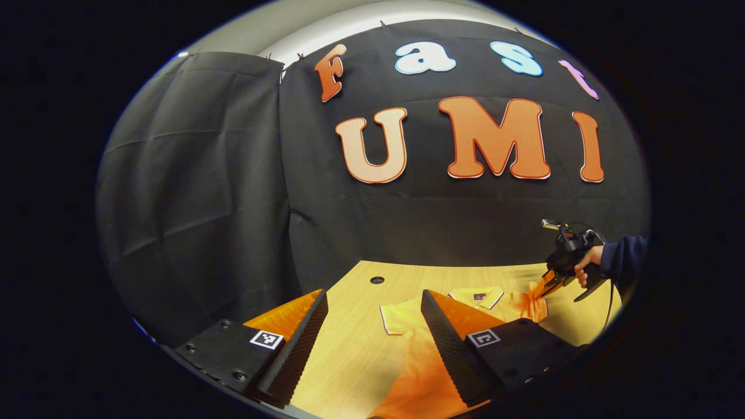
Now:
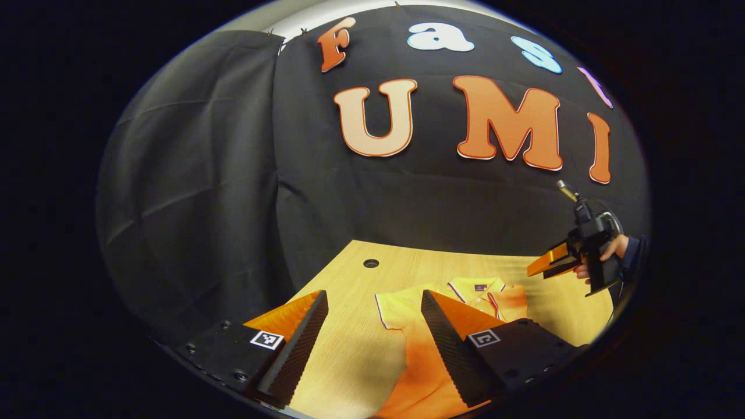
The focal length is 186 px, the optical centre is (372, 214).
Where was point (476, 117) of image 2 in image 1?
[462, 138]
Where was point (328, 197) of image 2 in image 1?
[336, 221]
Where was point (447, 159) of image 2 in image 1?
[439, 181]
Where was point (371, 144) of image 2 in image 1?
[371, 172]
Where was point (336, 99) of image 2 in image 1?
[337, 129]
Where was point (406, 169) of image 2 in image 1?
[404, 192]
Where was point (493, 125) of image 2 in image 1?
[478, 144]
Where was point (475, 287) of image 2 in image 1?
[474, 296]
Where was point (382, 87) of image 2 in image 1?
[376, 117]
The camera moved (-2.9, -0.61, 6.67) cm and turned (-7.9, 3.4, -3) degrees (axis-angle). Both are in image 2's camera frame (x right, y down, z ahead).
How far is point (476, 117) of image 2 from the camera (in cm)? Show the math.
Same point in image 1: (462, 138)
Lens distortion: too large to triangulate
Depth by eye ≈ 43.2 cm
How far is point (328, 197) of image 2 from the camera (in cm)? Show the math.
Same point in image 1: (336, 221)
Lens distortion: small
Without the rotation = (336, 221) rotated by (7.9, -3.4, 3) degrees = (325, 193)
Parallax in y = 193 − 197 = -4 px, too small to triangulate
Depth by eye ≈ 75.6 cm
